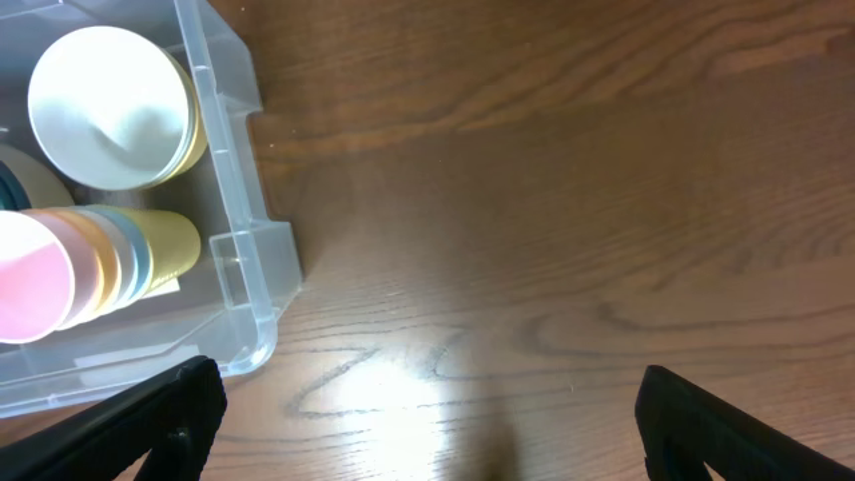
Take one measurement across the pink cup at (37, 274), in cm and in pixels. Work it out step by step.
Physical size ≈ 6.8 cm
Edges: (37, 221), (37, 340)
Size in pixels = 340 − 221 = 119 px
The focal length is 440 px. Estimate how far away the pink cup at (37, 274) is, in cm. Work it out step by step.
Depth = focal length × physical size ÷ size in pixels = 440 × 6.8 ÷ 119 = 25.1 cm
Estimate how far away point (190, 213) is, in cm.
39.8
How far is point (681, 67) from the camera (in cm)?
37.5
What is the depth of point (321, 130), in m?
0.39
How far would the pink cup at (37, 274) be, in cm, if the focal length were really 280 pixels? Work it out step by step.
Depth = focal length × physical size ÷ size in pixels = 280 × 6.8 ÷ 119 = 16.0 cm
